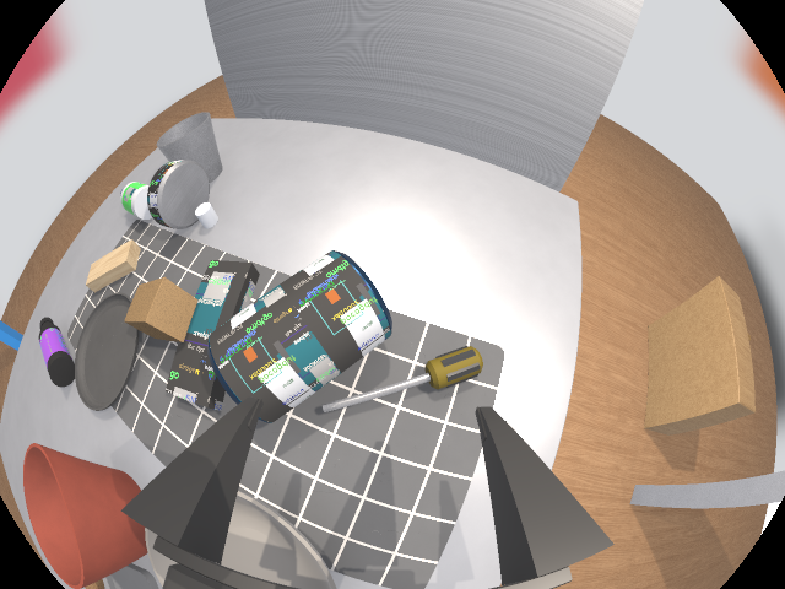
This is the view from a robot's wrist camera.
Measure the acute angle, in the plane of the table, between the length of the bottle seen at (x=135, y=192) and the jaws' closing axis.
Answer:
22°
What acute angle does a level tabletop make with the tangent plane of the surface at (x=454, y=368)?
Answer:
9°
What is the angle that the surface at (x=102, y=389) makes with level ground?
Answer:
0°
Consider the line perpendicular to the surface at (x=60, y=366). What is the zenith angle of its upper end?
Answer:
89°
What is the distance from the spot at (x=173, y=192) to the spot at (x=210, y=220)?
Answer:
6.0 cm
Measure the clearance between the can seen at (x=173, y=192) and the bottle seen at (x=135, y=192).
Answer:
7.6 cm
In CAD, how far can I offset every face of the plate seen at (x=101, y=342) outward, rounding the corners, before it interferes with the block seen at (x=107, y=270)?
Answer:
3.6 cm
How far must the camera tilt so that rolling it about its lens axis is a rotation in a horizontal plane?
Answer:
28°
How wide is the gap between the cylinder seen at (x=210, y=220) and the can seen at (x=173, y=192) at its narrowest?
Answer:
0.8 cm
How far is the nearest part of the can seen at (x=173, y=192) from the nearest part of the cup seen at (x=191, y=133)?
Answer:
2.0 cm
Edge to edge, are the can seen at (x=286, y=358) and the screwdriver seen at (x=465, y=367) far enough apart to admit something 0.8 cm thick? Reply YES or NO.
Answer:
YES
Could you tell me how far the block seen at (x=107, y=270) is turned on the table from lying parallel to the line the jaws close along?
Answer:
21°
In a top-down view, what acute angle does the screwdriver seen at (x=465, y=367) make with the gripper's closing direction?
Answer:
19°
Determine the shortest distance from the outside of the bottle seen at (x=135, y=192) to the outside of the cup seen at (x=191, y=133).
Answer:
4.0 cm
